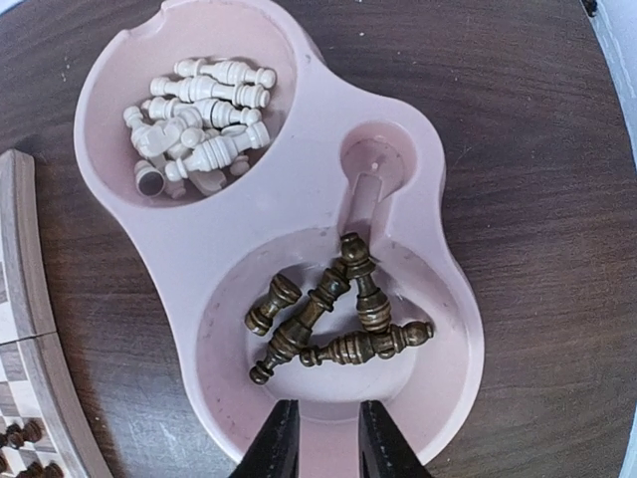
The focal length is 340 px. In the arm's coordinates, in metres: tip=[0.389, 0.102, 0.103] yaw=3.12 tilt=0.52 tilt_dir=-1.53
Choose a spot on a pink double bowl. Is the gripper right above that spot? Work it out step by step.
Pink double bowl: at (354, 159)
Where the gripper would land: (333, 358)
Offset right in the image ≈ 0.011 m
Offset up in the image ≈ 0.092 m
Image right, in the arm's axes = (cos(yaw), sin(yaw)) = (cos(3.12), sin(3.12)) = (-1.000, 0.022)
Image up, in the arm's axes = (-sin(yaw), cos(yaw)) = (-0.022, -1.000)
Move = offset right * image right + offset up * image up = 0.011 * (-1.000, 0.022) + 0.092 * (-0.022, -1.000) = (-0.013, -0.092) m
New position = tip + move = (0.389, 0.102) + (-0.013, -0.092) = (0.376, 0.010) m
Distance to move = sqrt((-0.013)^2 + (-0.092)^2) = 0.093 m
Lined up (within 0.02 m)? 0.093 >= 0.02, so no
